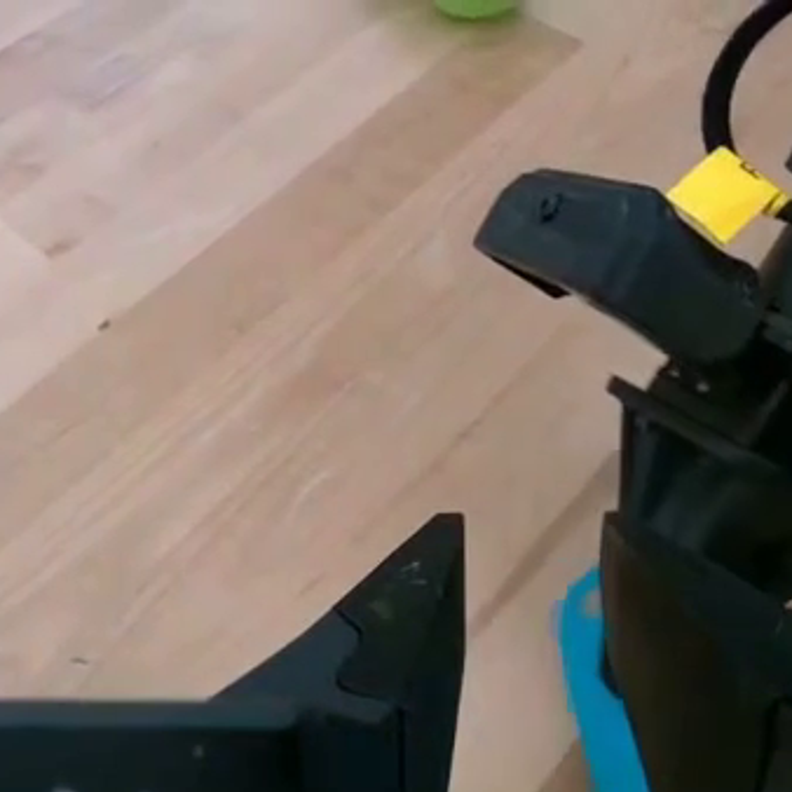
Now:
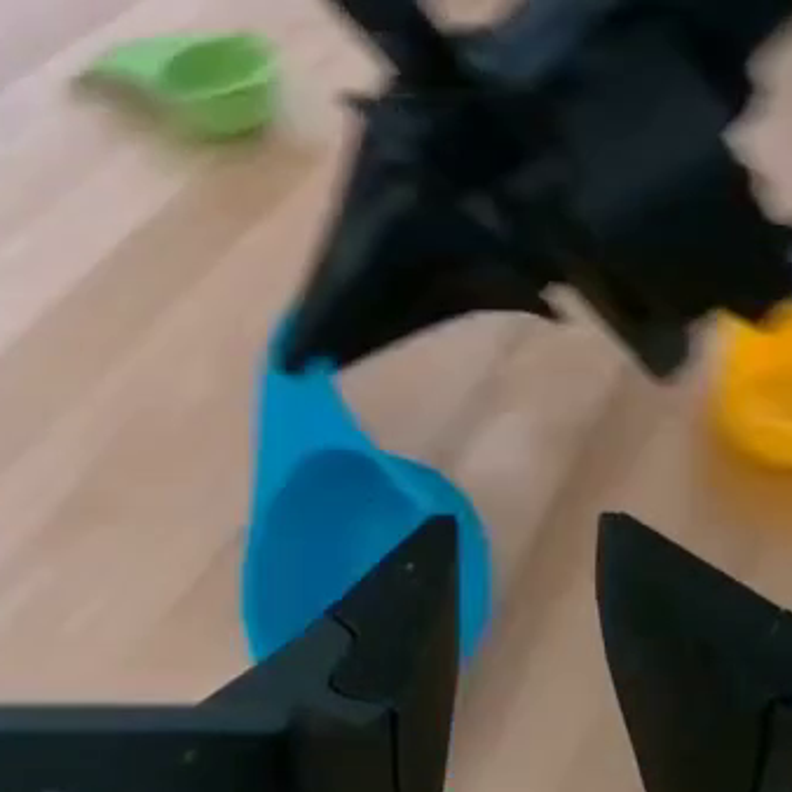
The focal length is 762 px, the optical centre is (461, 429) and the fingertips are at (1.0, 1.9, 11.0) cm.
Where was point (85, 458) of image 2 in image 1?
[325, 328]
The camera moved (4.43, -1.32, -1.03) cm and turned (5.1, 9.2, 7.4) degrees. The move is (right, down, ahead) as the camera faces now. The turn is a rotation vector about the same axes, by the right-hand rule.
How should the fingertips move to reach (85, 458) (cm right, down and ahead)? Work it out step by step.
Match in image 1: (325, 328)
Lens distortion: small
Corrected for the turn = (325, 328) rotated by (-5.1, -9.2, -7.4) degrees = (187, 421)
Parallax in x = 187 - 85 = 102 px
Pixels from centre = 187 - 461 = -274 px
Depth = (focal length * move right - pixels from centre * move ahead) / parallax = (762 * 4.43 - (-274) * (-1.03)) / 102 = (3375.66 - 282.22) / 102 = 3093.44 / 102 = 30.3 cm
Right of the camera = (x - centre x) * depth / focal length = (85 - 461) * 30.3 / 762 = -15.0 cm
Down from the camera = (y - centre y) * depth / focal length = (458 - 429) * 30.3 / 762 = 1.2 cm
From the fingertips = (right, down, depth) - fingertips = (-15.0, 1.2, 30.3) - (1.0, 1.9, 11.0) = (-16.0, -0.7, 19.3) cm
Between the fingers? no
